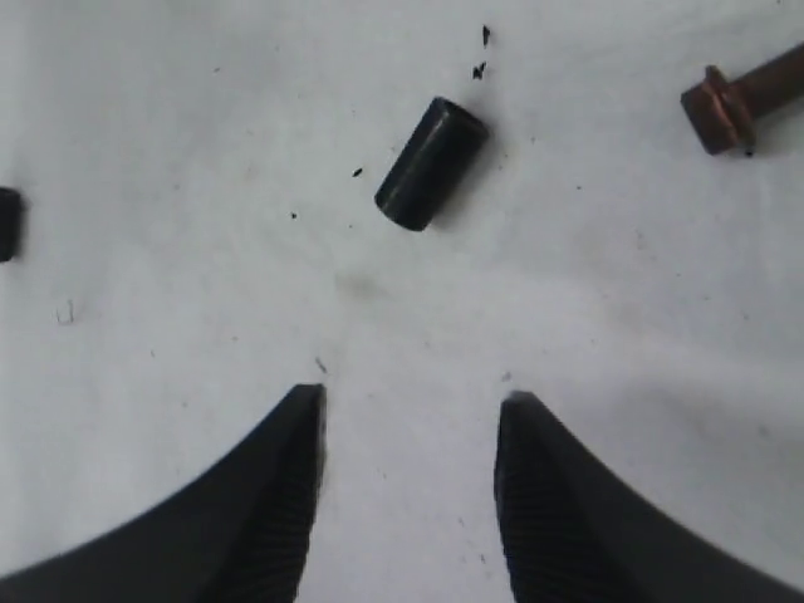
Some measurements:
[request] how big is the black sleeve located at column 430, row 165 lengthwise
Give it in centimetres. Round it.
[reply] Somewhere around 4 cm.
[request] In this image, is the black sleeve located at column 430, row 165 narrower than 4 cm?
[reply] Yes.
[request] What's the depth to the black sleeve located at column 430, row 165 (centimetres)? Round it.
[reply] It's 18 cm away.
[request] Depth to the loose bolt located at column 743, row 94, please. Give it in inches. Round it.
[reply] Estimated at 6 in.
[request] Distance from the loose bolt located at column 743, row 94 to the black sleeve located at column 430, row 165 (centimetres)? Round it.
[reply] My estimate is 8 cm.
